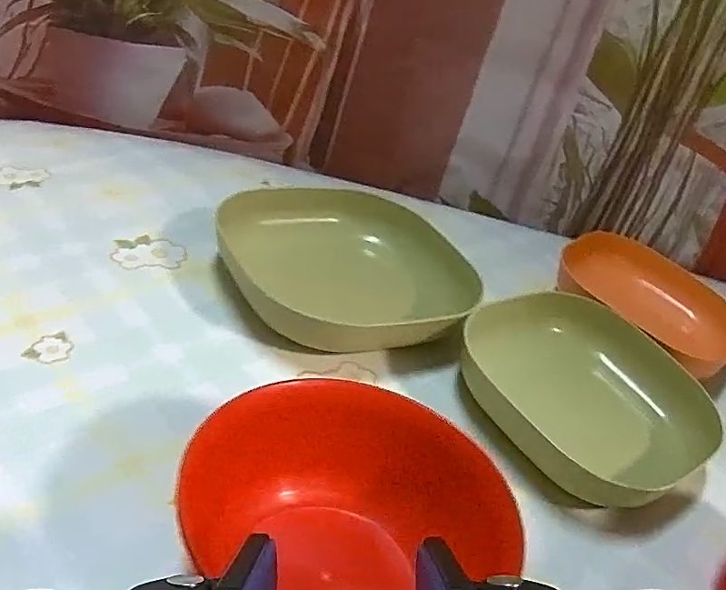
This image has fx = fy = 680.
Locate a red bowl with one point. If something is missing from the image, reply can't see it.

(356, 485)

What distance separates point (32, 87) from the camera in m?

0.581 m

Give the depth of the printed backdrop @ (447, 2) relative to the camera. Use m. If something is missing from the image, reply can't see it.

0.544 m

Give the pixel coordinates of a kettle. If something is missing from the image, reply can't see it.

can't see it

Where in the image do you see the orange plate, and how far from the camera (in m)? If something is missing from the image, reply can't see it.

(651, 297), 0.491 m

